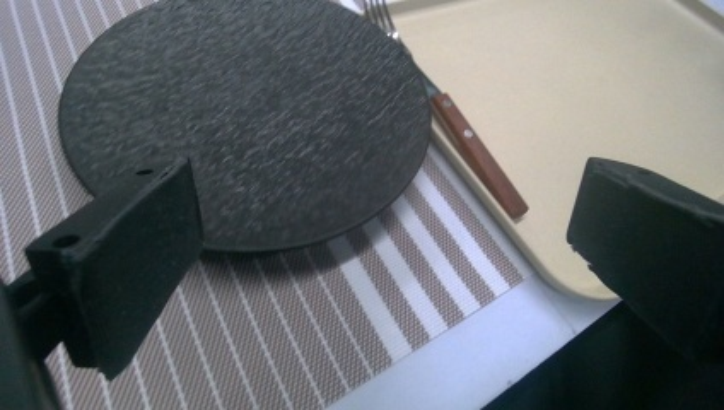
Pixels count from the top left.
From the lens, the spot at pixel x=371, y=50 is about 0.258 m away.
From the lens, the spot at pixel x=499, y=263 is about 0.211 m away.
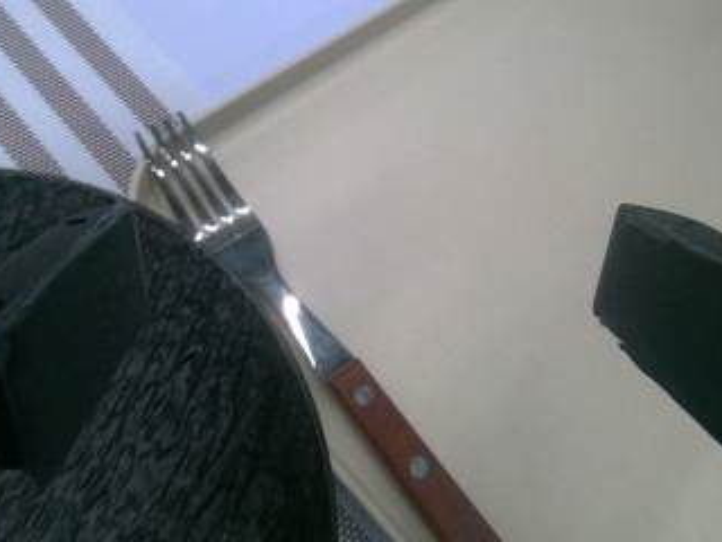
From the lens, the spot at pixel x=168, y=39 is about 0.203 m away.
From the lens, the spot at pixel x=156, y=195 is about 0.171 m away.
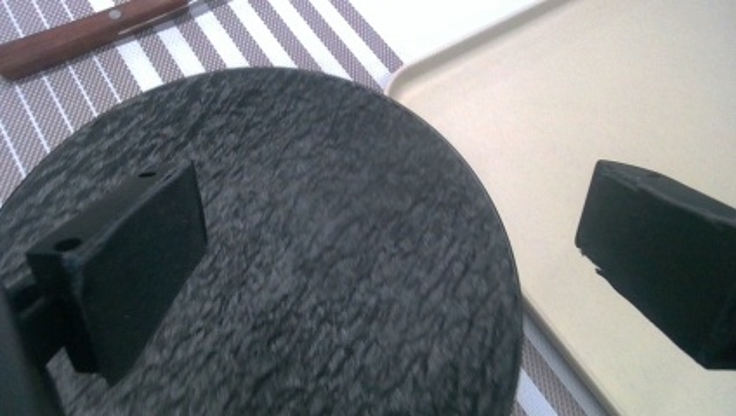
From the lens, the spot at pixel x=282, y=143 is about 0.177 m away.
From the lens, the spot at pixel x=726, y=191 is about 0.219 m away.
